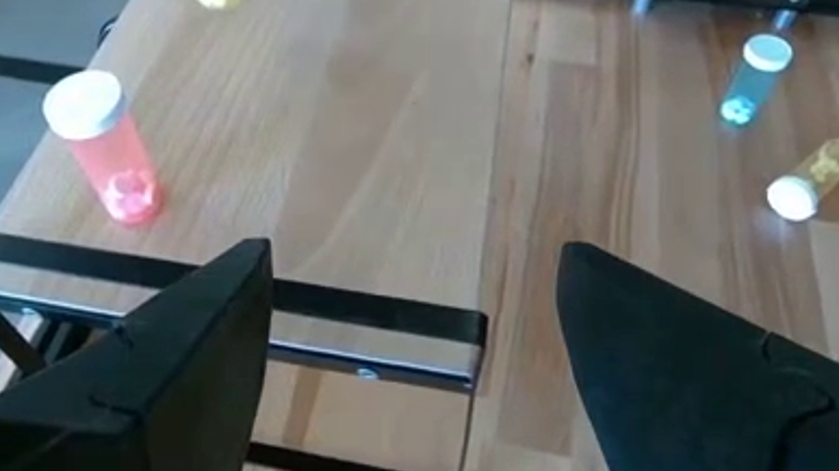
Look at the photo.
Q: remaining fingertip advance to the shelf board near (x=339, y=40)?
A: Only counting the approach direction, the shelf board near (x=339, y=40) is forward of the fingertip plane by 24.1 centimetres.
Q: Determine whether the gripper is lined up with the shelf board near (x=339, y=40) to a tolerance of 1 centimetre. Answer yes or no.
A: no
